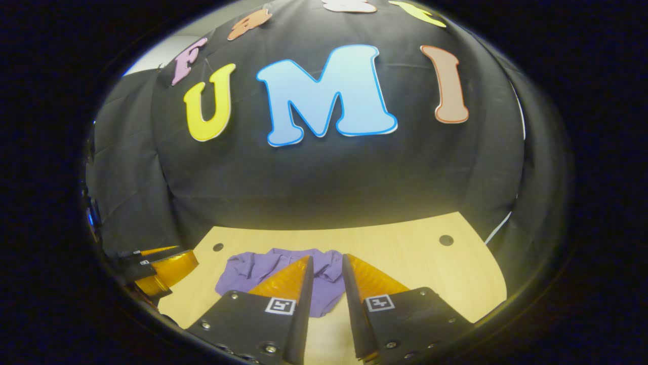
I want to know how far pixel (238,80) is from the camera.
0.364 m.
Along the optical axis, what's the offset from pixel (413,92) to pixel (313,226)?
0.266 m.
Could you check which is nearer to the camera, pixel (422,150) or pixel (194,230)?
Pixel (422,150).
